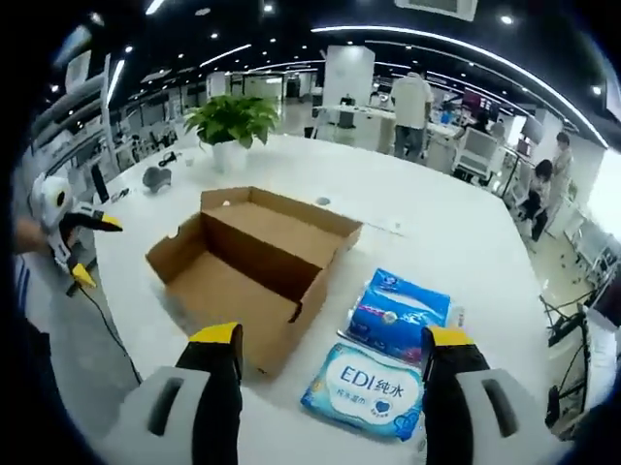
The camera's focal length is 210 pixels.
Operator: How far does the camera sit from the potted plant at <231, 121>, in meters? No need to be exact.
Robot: Close to 0.57 meters.
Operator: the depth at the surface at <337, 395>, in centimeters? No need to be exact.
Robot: Estimated at 17 centimeters.
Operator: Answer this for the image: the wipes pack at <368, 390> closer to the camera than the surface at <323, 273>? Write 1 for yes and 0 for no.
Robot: 1
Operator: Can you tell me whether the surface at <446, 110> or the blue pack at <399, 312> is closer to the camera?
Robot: That's the blue pack at <399, 312>.
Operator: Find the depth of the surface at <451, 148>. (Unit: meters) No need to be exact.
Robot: Maybe 2.27 meters.
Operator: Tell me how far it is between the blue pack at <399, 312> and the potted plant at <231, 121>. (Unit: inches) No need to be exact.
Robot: Roughly 29 inches in a straight line.
